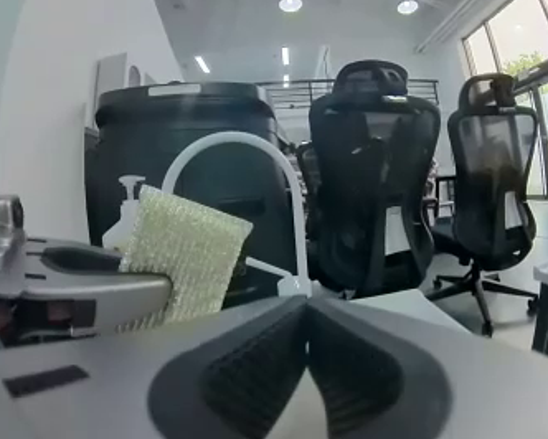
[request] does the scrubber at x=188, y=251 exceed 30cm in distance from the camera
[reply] no
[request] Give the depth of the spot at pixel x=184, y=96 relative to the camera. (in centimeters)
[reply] about 53.6cm
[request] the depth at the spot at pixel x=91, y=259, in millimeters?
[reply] about 185mm
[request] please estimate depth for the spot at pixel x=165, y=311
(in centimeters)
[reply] about 19.1cm
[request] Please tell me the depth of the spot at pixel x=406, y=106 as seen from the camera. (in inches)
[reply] about 26.3in
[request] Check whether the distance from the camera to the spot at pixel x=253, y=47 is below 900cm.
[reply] yes
